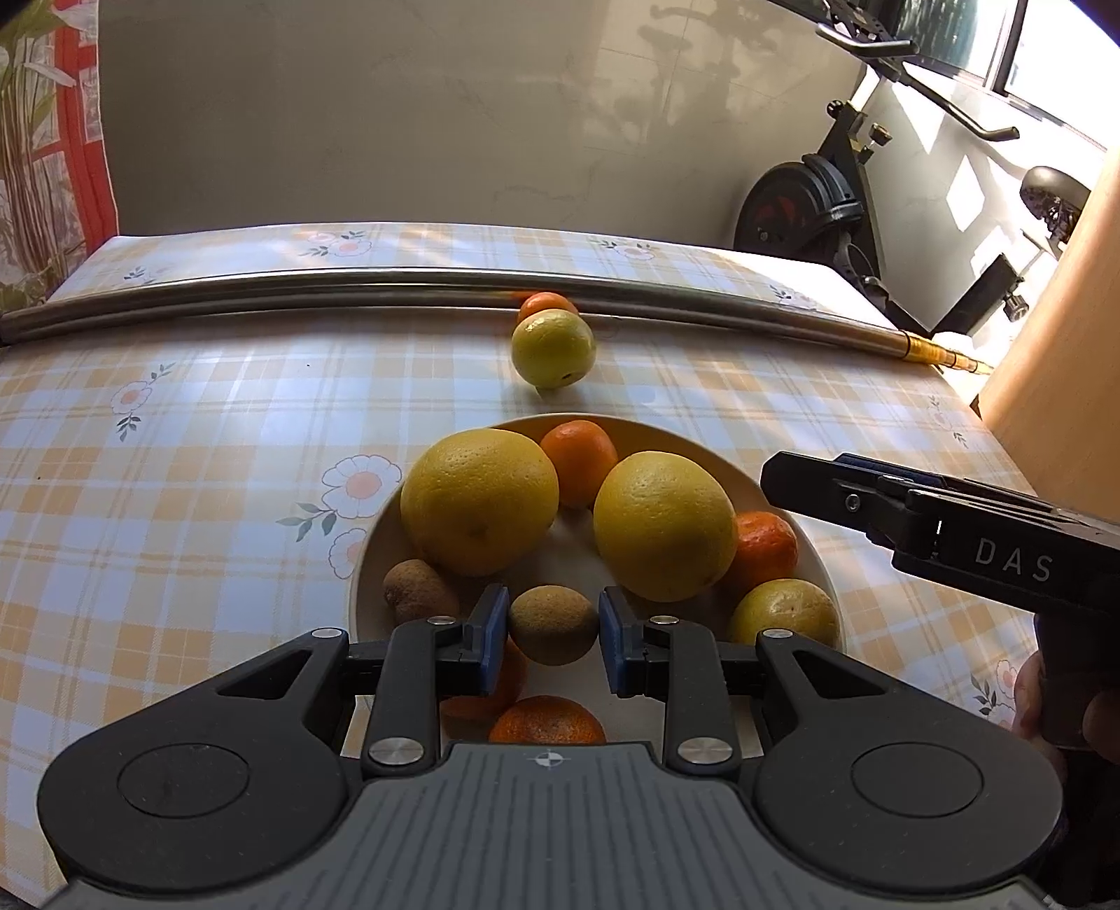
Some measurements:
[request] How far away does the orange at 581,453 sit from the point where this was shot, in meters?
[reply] About 0.225 meters
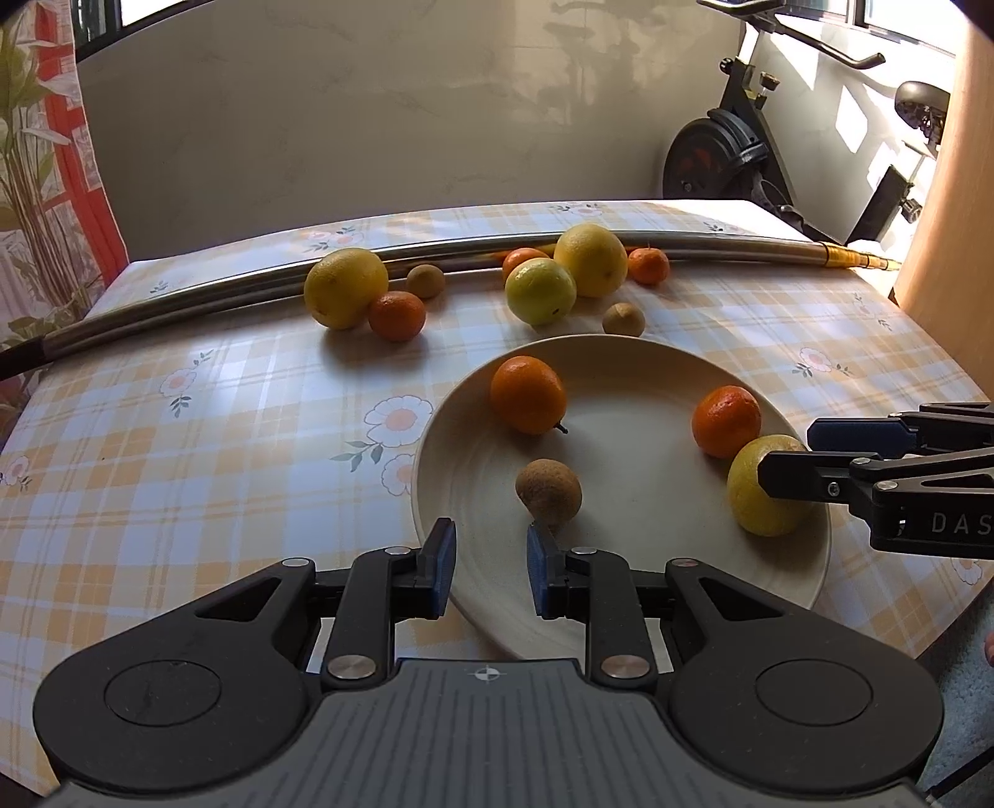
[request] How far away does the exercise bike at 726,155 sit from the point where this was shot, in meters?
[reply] About 1.008 meters
